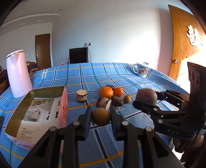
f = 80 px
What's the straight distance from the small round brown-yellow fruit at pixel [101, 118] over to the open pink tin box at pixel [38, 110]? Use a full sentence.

The straight-line distance between the small round brown-yellow fruit at pixel [101, 118] and the open pink tin box at pixel [38, 110] is 0.212 m.

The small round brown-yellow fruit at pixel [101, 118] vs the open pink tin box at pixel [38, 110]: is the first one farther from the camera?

no

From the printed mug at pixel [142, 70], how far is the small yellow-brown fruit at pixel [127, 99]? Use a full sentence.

The distance of the printed mug at pixel [142, 70] from the small yellow-brown fruit at pixel [127, 99] is about 0.346 m.

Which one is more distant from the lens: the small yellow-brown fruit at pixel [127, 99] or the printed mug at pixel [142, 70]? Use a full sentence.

Between the small yellow-brown fruit at pixel [127, 99] and the printed mug at pixel [142, 70], the greater distance from the camera belongs to the printed mug.

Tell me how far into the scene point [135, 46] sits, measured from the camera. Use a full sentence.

The photo places point [135, 46] at a depth of 1.057 m.

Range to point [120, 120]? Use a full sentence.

Relative to the camera, point [120, 120] sits at a depth of 0.085 m.

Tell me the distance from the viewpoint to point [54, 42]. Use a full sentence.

The photo places point [54, 42] at a depth of 2.865 m.

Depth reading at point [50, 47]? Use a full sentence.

In this image, the depth of point [50, 47] is roughly 3.231 m.

